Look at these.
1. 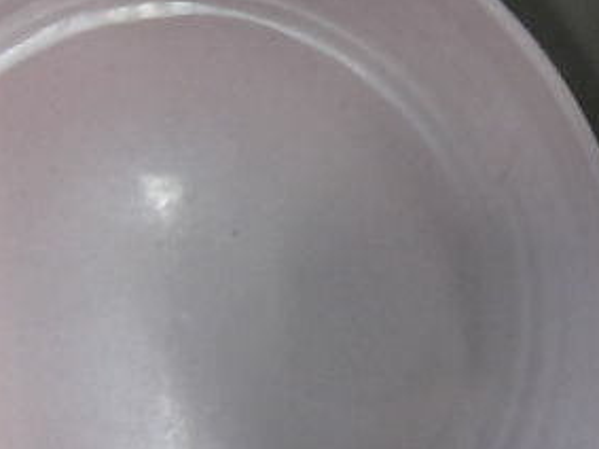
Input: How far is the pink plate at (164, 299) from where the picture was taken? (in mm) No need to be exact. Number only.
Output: 261
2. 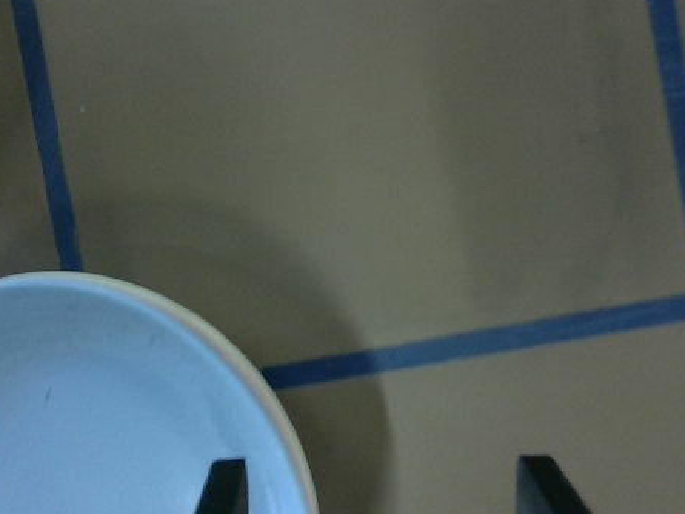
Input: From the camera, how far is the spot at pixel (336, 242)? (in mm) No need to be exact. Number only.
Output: 316
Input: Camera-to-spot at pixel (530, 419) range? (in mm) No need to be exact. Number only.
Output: 315
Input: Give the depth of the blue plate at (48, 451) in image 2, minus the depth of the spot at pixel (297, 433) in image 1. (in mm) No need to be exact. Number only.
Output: 43
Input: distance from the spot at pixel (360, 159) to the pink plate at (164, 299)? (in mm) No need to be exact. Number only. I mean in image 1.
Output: 63
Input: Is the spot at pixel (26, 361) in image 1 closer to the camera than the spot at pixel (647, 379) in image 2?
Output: yes
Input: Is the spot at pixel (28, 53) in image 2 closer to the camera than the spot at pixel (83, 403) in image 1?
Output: no
